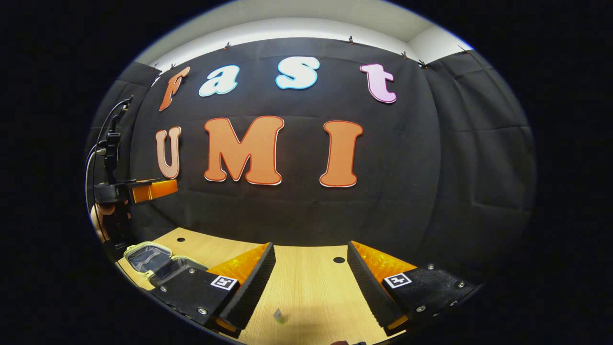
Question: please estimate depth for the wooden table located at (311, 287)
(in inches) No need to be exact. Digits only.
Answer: 16

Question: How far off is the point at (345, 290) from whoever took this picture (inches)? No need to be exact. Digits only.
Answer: 15

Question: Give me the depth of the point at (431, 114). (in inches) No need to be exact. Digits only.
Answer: 21

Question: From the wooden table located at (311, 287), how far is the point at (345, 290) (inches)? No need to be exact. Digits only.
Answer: 5

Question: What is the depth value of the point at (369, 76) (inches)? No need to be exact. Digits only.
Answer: 20

